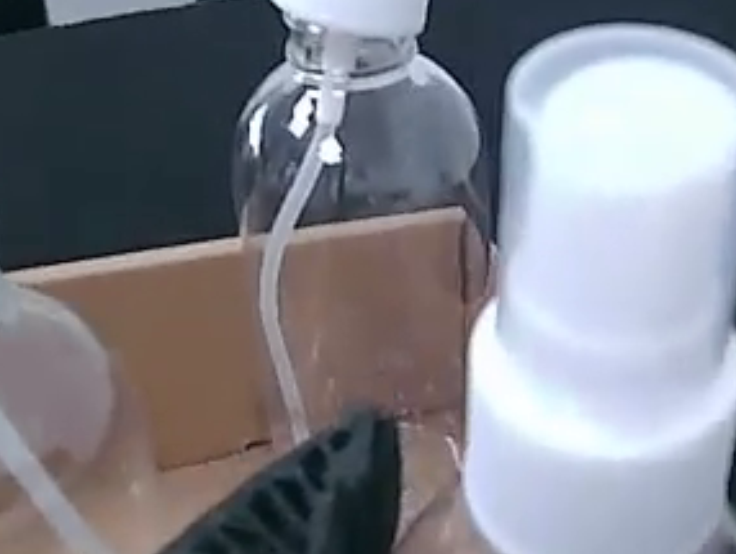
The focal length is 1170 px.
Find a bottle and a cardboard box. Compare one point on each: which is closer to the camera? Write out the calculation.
Bottle: pixel (358, 127), depth ≈ 17.5 cm
Cardboard box: pixel (173, 307), depth ≈ 22.3 cm
Depths: 17.5 < 22.3
Closer to the camera: bottle
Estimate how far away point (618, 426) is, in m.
0.099
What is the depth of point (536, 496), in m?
0.103
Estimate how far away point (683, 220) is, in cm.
8.9
